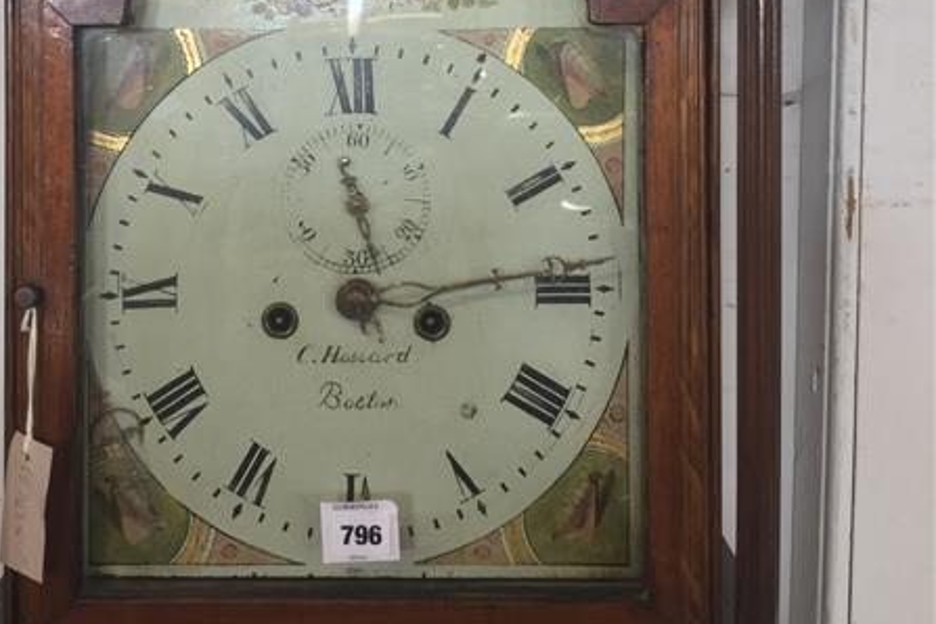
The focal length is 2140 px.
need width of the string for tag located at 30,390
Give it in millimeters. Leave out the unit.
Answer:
3
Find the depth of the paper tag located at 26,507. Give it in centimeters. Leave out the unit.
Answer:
112
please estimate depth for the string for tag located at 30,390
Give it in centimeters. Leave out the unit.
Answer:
113
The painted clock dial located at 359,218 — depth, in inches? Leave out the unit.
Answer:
45
